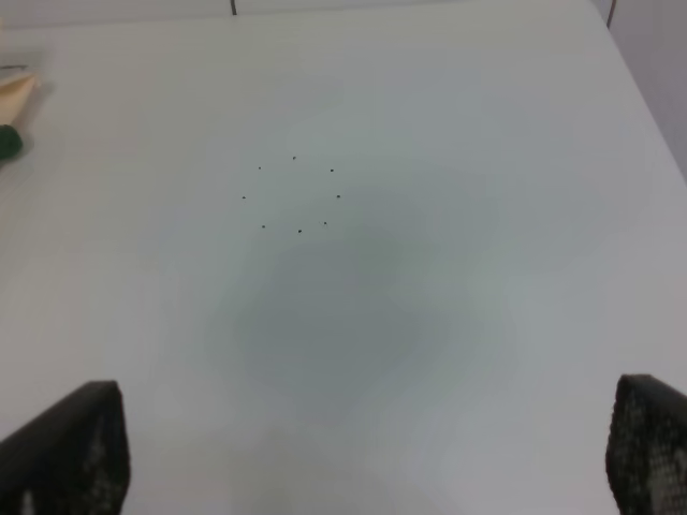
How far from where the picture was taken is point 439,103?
1.939 ft

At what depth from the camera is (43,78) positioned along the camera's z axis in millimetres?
634

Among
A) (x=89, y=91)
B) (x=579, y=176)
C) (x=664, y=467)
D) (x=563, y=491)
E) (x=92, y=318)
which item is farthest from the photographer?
(x=89, y=91)

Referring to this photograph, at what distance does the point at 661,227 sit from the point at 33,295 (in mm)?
454

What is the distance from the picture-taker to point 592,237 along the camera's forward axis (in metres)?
0.481

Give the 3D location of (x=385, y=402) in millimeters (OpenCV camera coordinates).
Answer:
(24, 88, 399)

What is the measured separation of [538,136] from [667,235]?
13.5cm

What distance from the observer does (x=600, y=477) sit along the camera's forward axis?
14.34 inches

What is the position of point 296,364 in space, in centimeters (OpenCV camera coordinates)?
(-3.2, 6.8, 42.0)

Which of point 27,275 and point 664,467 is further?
point 27,275

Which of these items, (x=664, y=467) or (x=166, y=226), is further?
(x=166, y=226)

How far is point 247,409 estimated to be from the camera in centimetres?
40.0

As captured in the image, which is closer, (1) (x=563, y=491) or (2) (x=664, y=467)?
(2) (x=664, y=467)

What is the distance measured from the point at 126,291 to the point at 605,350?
1.067 ft

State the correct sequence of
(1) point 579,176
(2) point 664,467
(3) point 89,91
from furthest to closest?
(3) point 89,91 > (1) point 579,176 > (2) point 664,467

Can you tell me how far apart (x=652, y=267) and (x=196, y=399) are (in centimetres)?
32.1

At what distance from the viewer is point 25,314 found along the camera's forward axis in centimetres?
45.3

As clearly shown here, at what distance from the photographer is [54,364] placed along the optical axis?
16.80 inches

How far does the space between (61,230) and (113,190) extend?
0.171 feet

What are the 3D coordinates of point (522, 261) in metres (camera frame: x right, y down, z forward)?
(0.126, 0.002, 0.468)

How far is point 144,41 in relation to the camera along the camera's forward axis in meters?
0.672

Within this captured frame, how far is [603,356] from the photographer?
0.416 metres

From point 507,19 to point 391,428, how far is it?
1.545 feet
